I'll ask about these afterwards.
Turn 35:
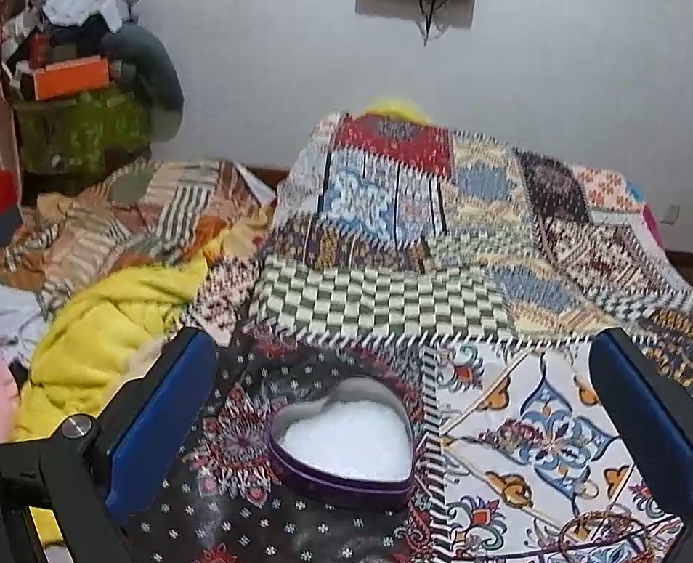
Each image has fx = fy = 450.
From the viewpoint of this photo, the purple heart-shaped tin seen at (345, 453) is 11.3 inches away.
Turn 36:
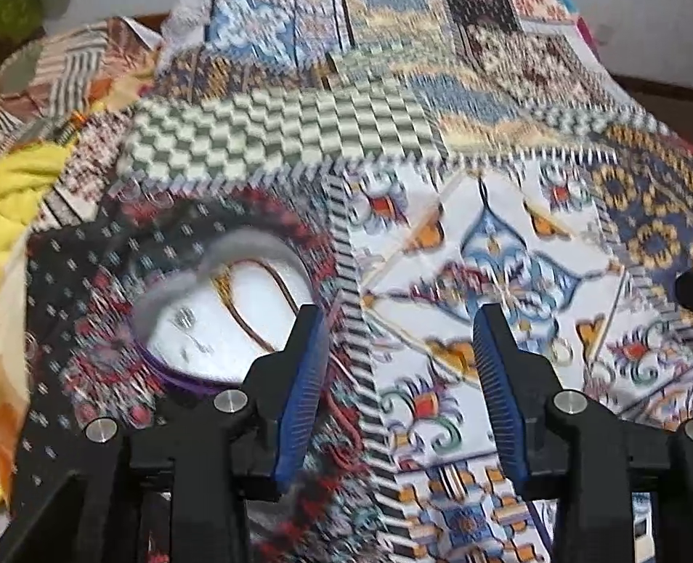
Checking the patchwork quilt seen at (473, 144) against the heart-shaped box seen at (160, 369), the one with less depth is the heart-shaped box.
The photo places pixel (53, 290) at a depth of 10.4 inches.
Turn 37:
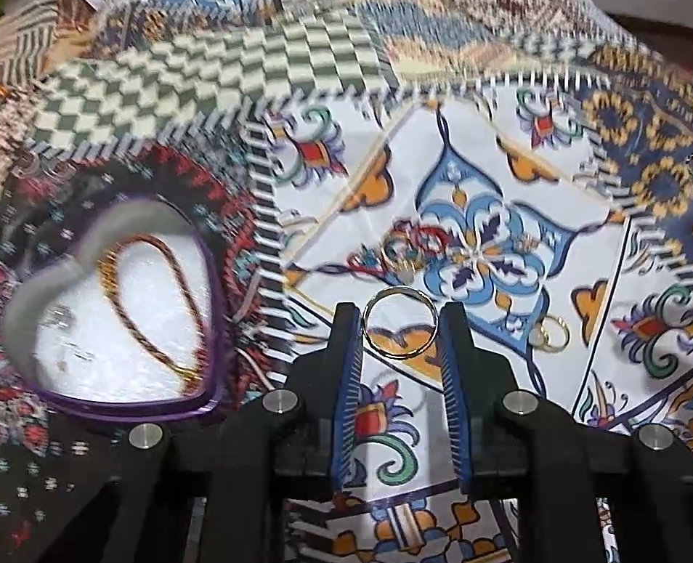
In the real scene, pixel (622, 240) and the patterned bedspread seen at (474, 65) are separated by 6.0 inches, point to point.
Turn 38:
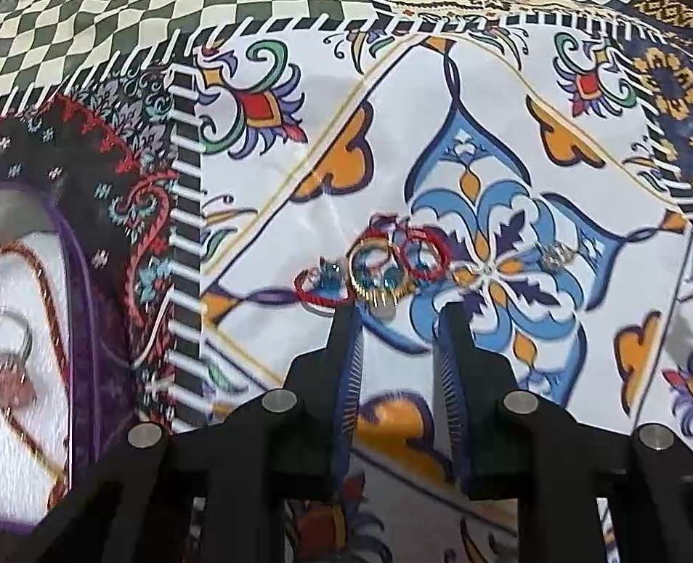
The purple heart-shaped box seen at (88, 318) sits 4.0 inches from the camera.
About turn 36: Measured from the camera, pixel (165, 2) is 50.2 inches away.
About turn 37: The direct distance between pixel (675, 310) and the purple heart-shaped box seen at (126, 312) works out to 9.6 inches.
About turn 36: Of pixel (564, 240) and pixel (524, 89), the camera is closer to pixel (564, 240).
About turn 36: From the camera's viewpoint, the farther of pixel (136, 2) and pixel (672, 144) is pixel (136, 2).
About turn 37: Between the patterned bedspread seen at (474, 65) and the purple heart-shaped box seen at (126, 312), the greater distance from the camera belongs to the patterned bedspread.
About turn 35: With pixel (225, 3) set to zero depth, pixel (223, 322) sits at -38.1 inches.
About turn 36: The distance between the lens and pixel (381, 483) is 7.6 inches.
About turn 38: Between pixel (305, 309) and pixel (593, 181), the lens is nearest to pixel (305, 309).
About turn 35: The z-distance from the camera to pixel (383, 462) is 11.1 inches.
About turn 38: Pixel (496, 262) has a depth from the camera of 5.7 inches.
